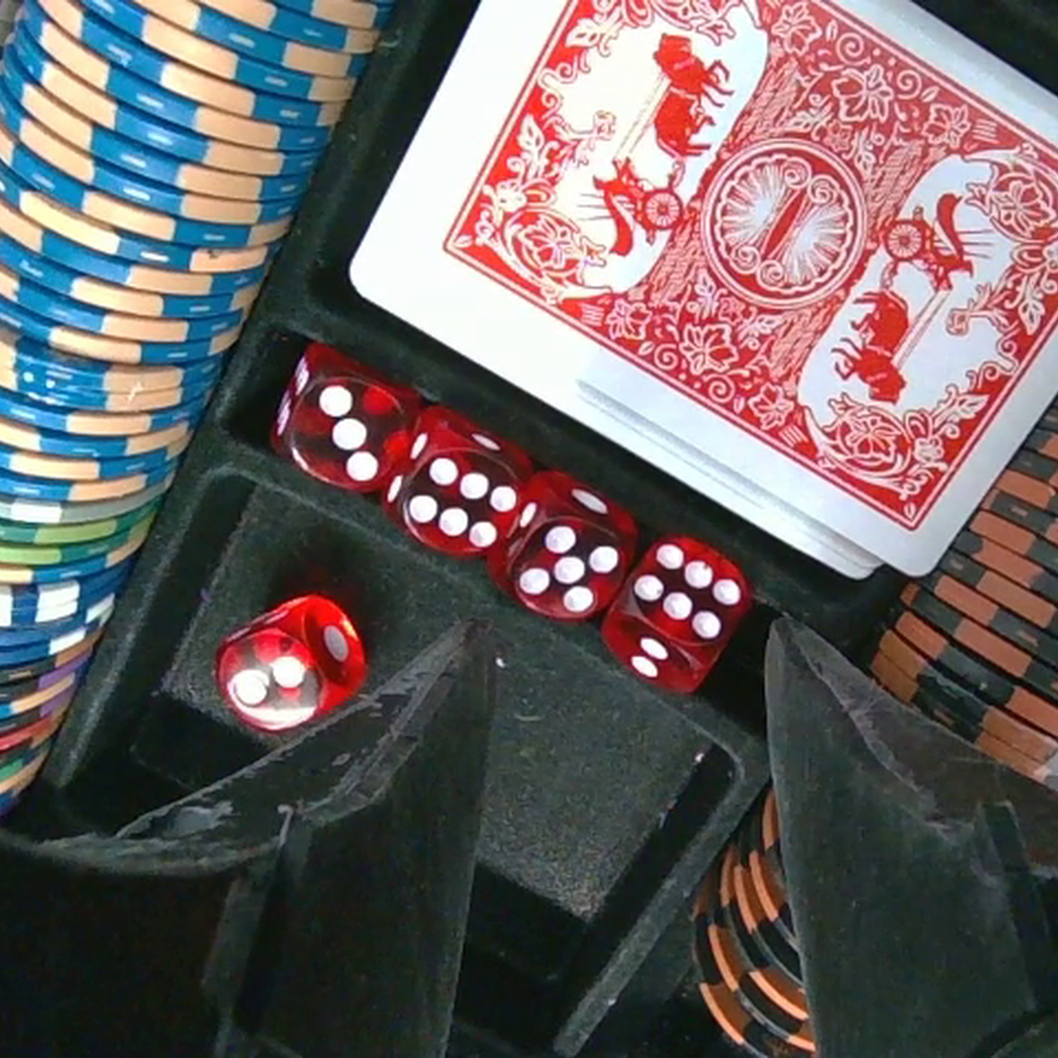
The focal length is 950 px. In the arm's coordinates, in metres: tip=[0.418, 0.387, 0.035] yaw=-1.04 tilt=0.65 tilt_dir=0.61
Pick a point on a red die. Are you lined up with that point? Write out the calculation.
Red die: pixel (684, 600)
Going straight down, the gripper lands at: (632, 637)
Gap right in the picture ≈ 0.007 m
Gap up in the picture ≈ 0.008 m
Picture right, in the arm's axes = (cos(yaw), sin(yaw)) = (cos(-1.04), sin(-1.04)) = (0.506, -0.862)
Picture up, in the arm's axes = (-sin(yaw), cos(yaw)) = (0.862, 0.506)
Move = gap right × picture right + gap up × picture up = 0.007 × (0.506, -0.862) + 0.008 × (0.862, 0.506) = (0.010, -0.002) m
New position = tip + move = (0.418, 0.387) + (0.010, -0.002) = (0.428, 0.385) m
Distance to move = √(0.010² + (-0.002)²) = 0.010 m
Lined up (within 0.02 m)? 0.010 < 0.02, so yes
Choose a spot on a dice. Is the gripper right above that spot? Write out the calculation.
Dice: pixel (287, 662)
Going straight down, the gripper lands at: (632, 637)
Gap right in the picture ≈ -0.056 m
Gap up in the picture ≈ -0.005 m
Picture right, in the arm's axes = (cos(yaw), sin(yaw)) = (cos(-1.04), sin(-1.04)) = (0.506, -0.862)
Picture up, in the arm's axes = (-sin(yaw), cos(yaw)) = (0.862, 0.506)
Move = gap right × picture right + gap up × picture up = -0.056 × (0.506, -0.862) + (-0.005) × (0.862, 0.506) = (-0.033, 0.046) m
New position = tip + move = (0.418, 0.387) + (-0.033, 0.046) = (0.385, 0.433) m
Distance to move = √((-0.033)² + 0.046²) = 0.057 m
Lined up (within 0.02 m)? 0.057 ≥ 0.02, so no
